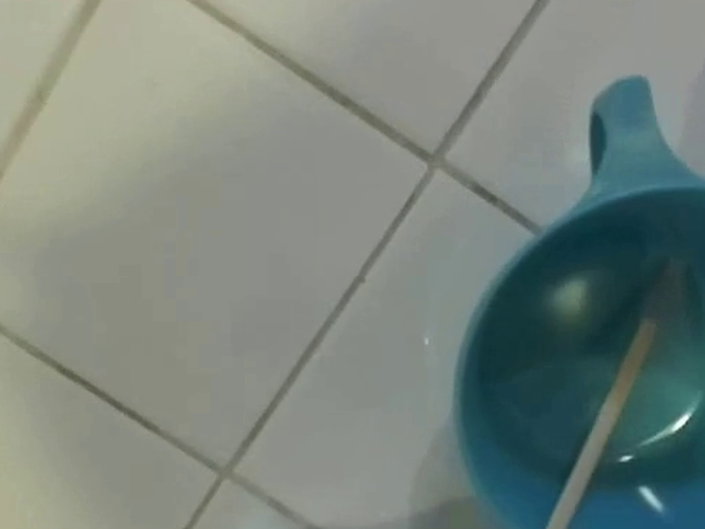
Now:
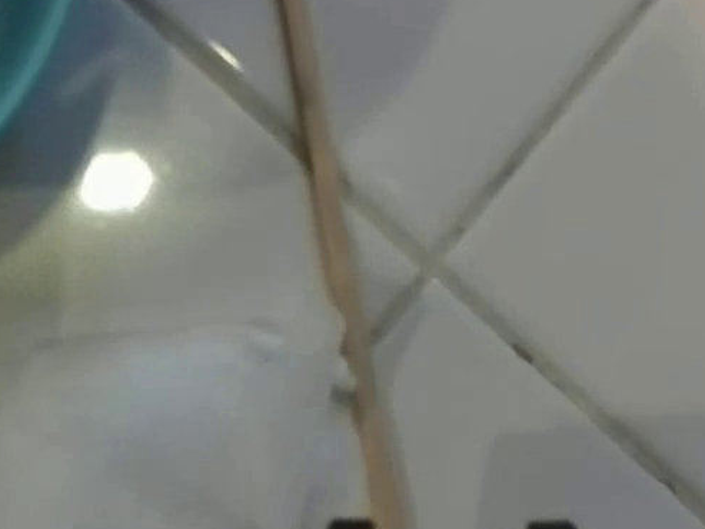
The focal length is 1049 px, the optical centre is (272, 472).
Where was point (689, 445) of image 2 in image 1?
out of view
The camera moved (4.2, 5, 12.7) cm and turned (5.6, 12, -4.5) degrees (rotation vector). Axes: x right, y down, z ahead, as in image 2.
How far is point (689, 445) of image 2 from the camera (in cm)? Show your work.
Same point in image 1: out of view, so can't triangulate
Depth: about 21.3 cm
